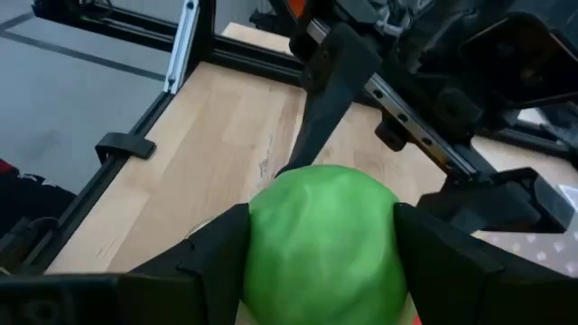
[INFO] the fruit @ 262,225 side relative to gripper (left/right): left
